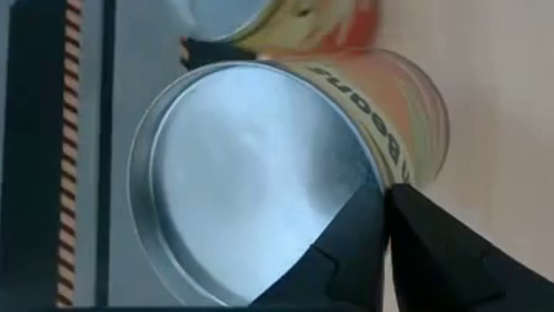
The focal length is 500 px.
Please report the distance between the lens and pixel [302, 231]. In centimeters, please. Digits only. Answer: 12.7
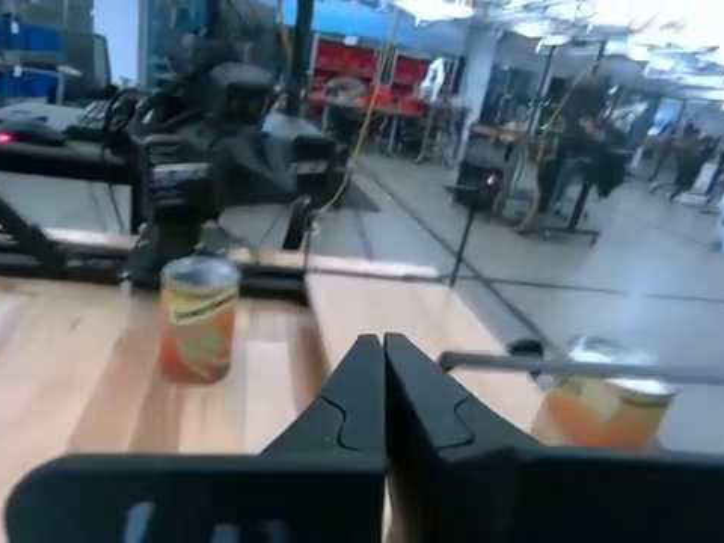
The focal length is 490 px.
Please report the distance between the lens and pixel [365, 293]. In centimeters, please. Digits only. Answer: 59.3
